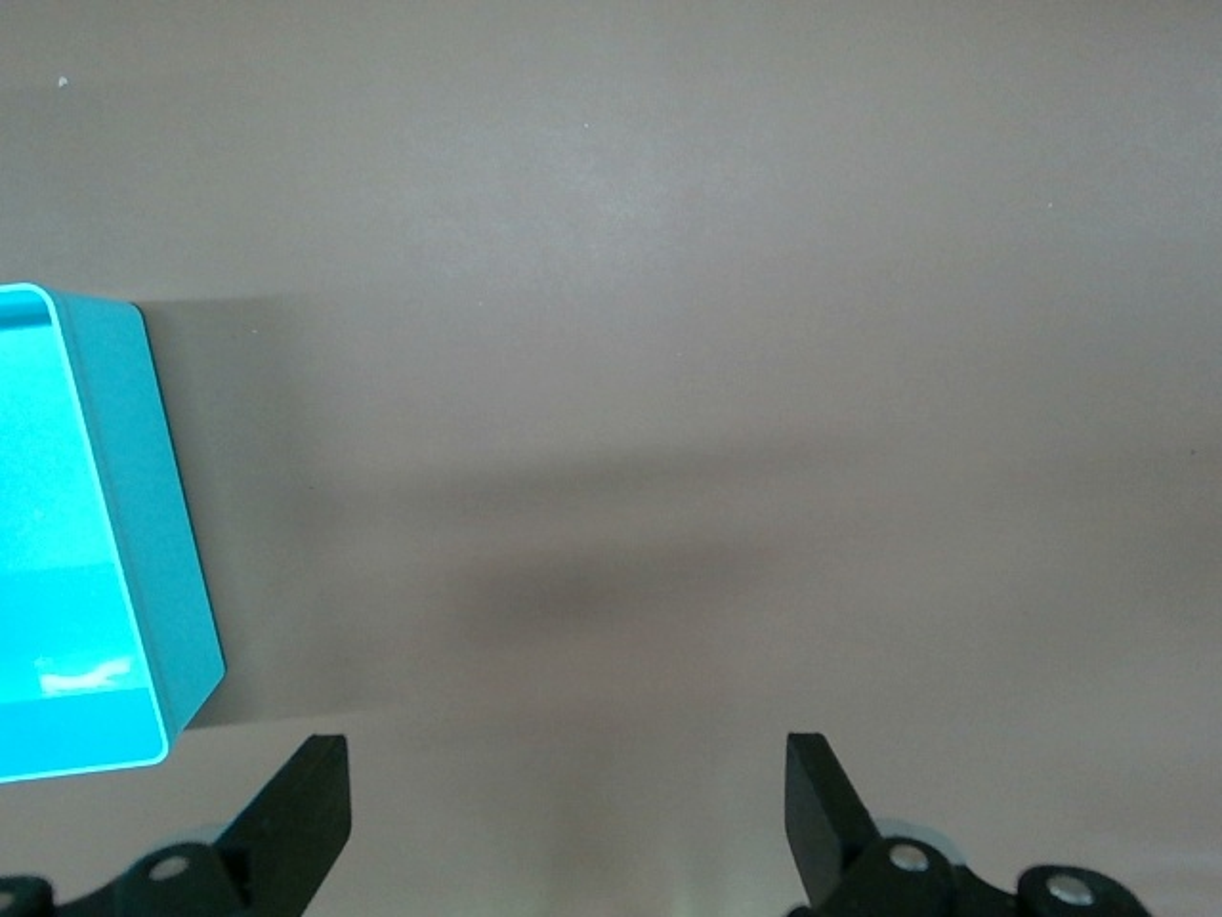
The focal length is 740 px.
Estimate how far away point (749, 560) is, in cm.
58.9
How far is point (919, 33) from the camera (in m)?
0.51
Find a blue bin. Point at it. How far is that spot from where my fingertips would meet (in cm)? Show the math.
Where the fingertips would meet: at (570, 746), depth ≈ 16.4 cm
Blue bin: at (111, 660), depth ≈ 58.9 cm
Forward = object depth - fingertip depth = 58.9 - 16.4 = 42.5 cm
Right of the fingertips ≈ -39.6 cm
Down from the fingertips ≈ 9.3 cm
Total distance = √(forward² + right² + down²) = √(42.5² + (-39.6)² + 9.3²) = 58.8 cm
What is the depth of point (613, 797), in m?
0.63
